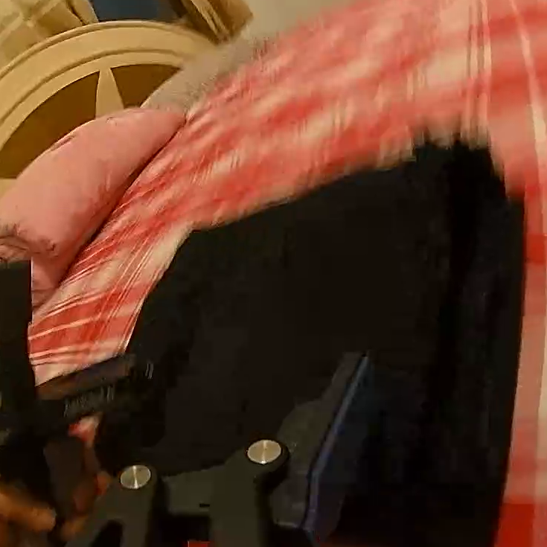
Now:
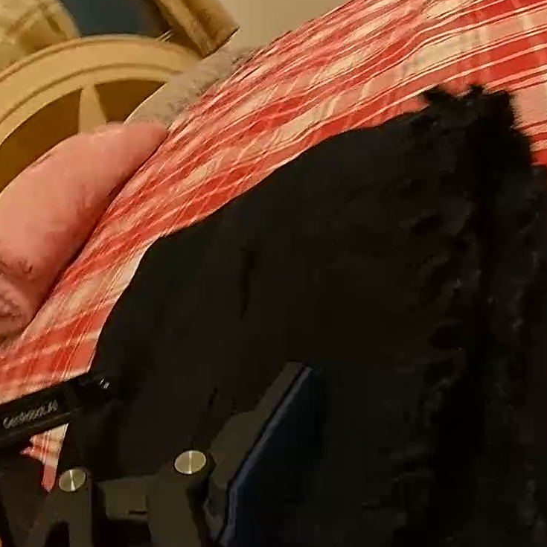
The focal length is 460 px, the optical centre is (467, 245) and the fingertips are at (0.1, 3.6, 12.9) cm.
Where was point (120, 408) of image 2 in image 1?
[164, 388]
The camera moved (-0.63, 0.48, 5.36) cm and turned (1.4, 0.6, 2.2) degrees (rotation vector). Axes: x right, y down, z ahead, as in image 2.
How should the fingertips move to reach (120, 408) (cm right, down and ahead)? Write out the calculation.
Match in image 1: (164, 388)
Lens distortion: too large to triangulate
Depth ≈ 16.8 cm
Right of the camera ≈ -17.2 cm
Down from the camera ≈ 8.1 cm
From the fingertips = (right, down, depth) − fingertips = (-17.2, 8.1, 16.8) − (0.1, 3.6, 12.9) = (-17.3, 4.5, 3.9) cm
Between the fingers? no
